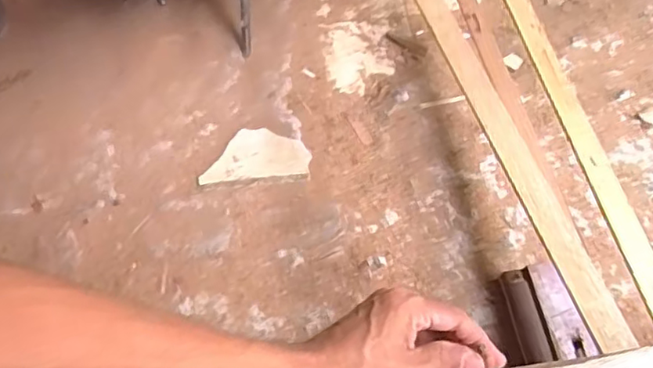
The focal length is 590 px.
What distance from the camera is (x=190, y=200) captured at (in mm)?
1040

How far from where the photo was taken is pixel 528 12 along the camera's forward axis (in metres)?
0.926

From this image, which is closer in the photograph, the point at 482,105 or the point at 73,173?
the point at 482,105

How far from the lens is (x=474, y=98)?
734 millimetres

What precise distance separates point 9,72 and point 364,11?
2.507ft

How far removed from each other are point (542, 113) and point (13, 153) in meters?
1.047

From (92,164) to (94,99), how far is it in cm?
16.8

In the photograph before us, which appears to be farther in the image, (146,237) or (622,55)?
(622,55)

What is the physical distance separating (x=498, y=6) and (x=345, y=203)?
636 millimetres

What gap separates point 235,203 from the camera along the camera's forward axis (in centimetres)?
103.9

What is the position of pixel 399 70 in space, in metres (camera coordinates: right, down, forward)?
(0.154, -0.240, 1.239)

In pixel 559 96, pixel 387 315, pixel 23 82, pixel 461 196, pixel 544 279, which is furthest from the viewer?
pixel 23 82

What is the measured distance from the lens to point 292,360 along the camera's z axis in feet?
1.143

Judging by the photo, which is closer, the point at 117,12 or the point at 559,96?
the point at 559,96

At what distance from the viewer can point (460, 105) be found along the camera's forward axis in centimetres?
116.4

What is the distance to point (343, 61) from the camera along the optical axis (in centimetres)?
125.3

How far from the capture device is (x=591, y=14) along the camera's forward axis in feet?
4.371

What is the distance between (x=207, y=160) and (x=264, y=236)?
187 millimetres

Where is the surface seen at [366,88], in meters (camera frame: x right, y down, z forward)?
(0.082, -0.197, 1.214)

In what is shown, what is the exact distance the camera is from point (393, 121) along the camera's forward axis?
1165 mm

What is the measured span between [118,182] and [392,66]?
1.973 ft

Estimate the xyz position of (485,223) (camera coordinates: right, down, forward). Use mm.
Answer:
(282, 70, 1047)

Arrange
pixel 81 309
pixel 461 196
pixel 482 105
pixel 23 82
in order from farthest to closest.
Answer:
pixel 23 82 → pixel 461 196 → pixel 482 105 → pixel 81 309
